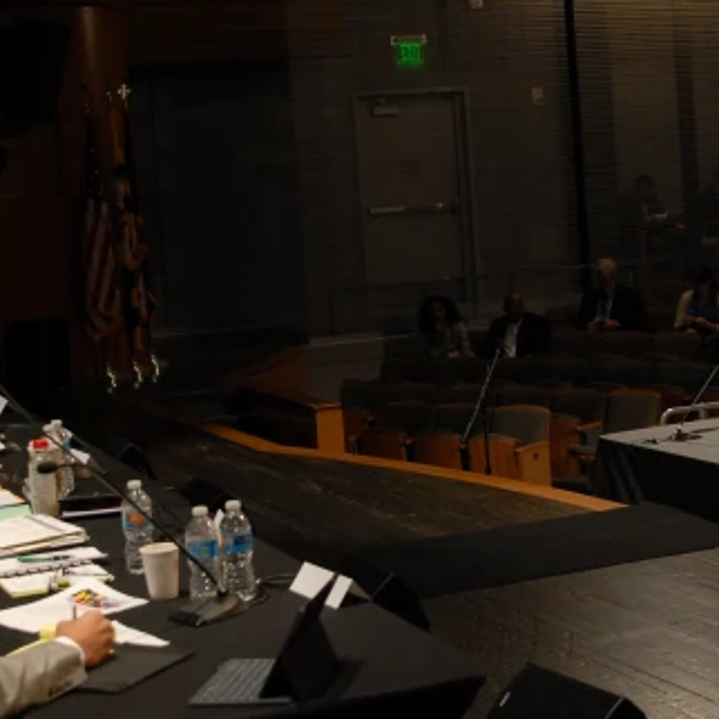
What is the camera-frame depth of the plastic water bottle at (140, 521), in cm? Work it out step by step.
Edge pixels: (133, 478), (142, 575)
Real size across the line of sight ~ 19.5 cm
Apparent size = sqrt((142 - 133)**2 + (575 - 478)**2) = 97 px
Focal length ~ 1660 px
Depth = focal length * real size / apparent size = 1660 * 19.5 / 97 = 333.7 cm
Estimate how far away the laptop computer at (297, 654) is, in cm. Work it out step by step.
Edge pixels: (191, 699), (337, 583)
Real size across the line of sight ~ 27.3 cm
Apparent size = sqrt((337 - 191)**2 + (699 - 583)**2) = 186 px
Depth = focal length * real size / apparent size = 1660 * 27.3 / 186 = 243.6 cm
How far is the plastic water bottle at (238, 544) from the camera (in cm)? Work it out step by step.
Edge pixels: (234, 499), (242, 600)
Real size across the line of sight ~ 19.3 cm
Apparent size = sqrt((242 - 234)**2 + (600 - 499)**2) = 101 px
Depth = focal length * real size / apparent size = 1660 * 19.3 / 101 = 317.2 cm
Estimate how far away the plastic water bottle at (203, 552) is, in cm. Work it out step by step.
Edge pixels: (201, 505), (201, 599)
Real size across the line of sight ~ 18.4 cm
Apparent size = 599 - 505 = 94 px
Depth = focal length * real size / apparent size = 1660 * 18.4 / 94 = 324.9 cm
